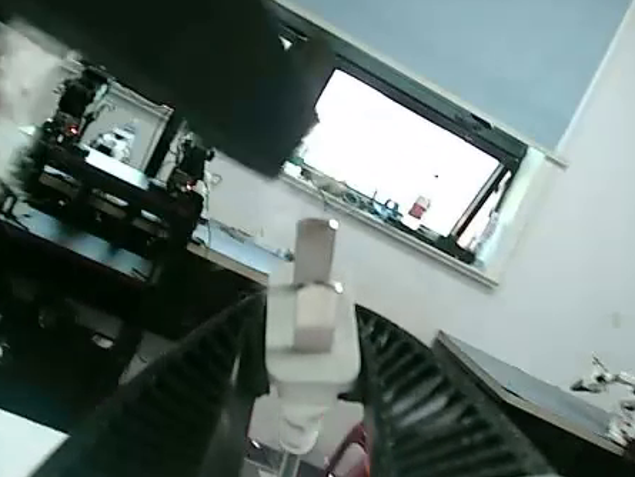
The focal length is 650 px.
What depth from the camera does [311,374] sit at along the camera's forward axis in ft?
0.39

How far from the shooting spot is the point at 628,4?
2.42 meters

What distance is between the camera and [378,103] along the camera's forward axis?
2.51m

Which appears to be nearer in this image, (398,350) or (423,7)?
(398,350)

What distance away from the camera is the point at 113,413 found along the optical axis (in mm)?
94

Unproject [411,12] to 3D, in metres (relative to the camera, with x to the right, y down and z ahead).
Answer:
(0.347, -0.833, 2.351)

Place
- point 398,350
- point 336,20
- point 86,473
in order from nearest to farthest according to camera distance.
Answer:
point 86,473 → point 398,350 → point 336,20

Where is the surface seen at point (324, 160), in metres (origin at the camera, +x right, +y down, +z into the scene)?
(0.028, -0.302, 2.500)

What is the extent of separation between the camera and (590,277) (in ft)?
8.13

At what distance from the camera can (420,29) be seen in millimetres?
2359

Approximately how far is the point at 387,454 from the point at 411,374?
1.8cm

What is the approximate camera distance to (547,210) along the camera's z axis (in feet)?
8.04

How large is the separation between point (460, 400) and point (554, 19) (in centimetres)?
258.7

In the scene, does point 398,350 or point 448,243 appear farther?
point 448,243

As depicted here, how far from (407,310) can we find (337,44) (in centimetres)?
102.4

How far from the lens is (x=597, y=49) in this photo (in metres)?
2.42

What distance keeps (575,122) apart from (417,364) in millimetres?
2562

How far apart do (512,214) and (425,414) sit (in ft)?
8.04

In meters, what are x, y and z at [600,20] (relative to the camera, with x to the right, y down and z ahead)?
(1.060, -0.817, 2.409)

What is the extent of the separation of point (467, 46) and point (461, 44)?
0.02 metres

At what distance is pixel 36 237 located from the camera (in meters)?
1.45

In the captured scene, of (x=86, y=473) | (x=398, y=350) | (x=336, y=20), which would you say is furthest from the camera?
(x=336, y=20)
